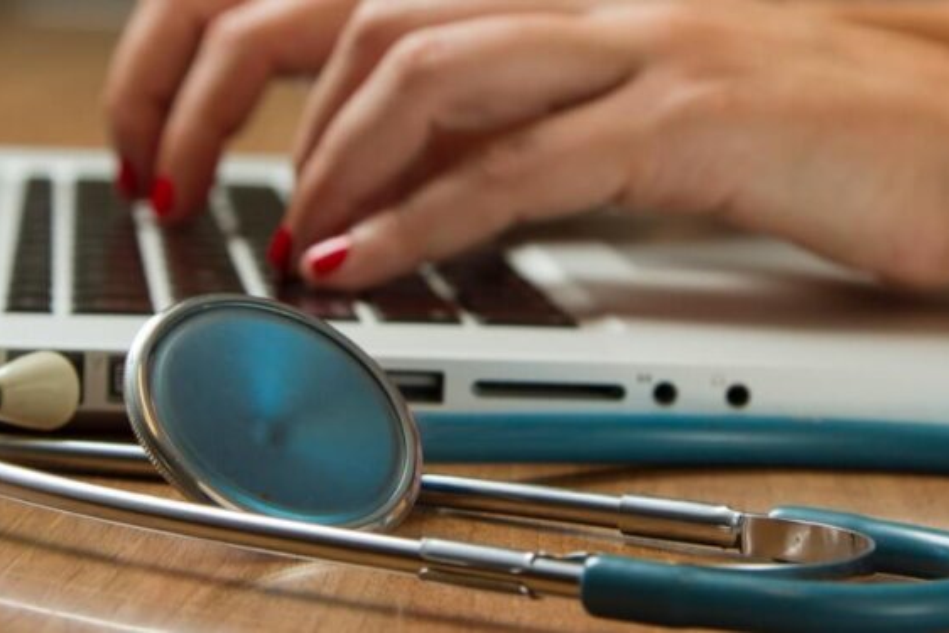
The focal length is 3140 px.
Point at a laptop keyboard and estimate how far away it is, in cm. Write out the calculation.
Location: (218, 269)
Endpoints: (21, 242), (574, 321)
Size in pixels = √((574 − 21)² + (321 − 242)²) = 559 px
Actual size ≈ 10.4 cm
Depth = focal length × actual size / size in pixels = 3140 × 10.4 / 559 = 58.4 cm
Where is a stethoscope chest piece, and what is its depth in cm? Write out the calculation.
Location: (269, 414)
Endpoints: (132, 350), (416, 485)
Size in pixels = √((416 − 132)² + (485 − 350)²) = 314 px
Actual size ≈ 4.3 cm
Depth = focal length × actual size / size in pixels = 3140 × 4.3 / 314 = 43.0 cm
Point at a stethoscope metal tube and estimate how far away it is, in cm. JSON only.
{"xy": [509, 502], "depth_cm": 44.2}
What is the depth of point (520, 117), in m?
0.586
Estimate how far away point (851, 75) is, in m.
0.582
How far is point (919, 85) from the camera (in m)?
0.584
